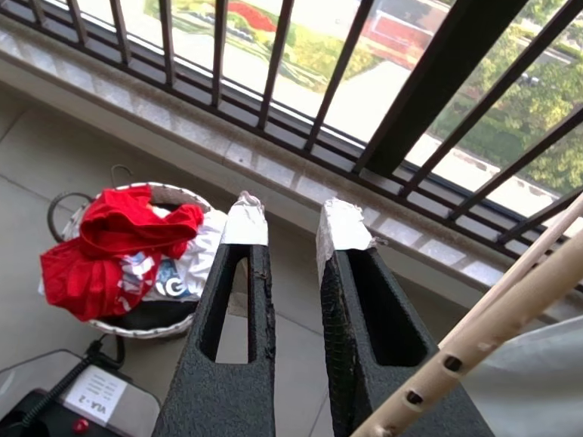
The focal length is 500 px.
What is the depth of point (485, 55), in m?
0.796
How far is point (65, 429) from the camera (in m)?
1.050
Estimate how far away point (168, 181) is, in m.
1.510
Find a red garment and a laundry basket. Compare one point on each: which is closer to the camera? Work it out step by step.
Red garment: at (123, 229), depth ~ 104.9 cm
Laundry basket: at (170, 195), depth ~ 117.2 cm
Comparison: 104.9 < 117.2
Closer: red garment
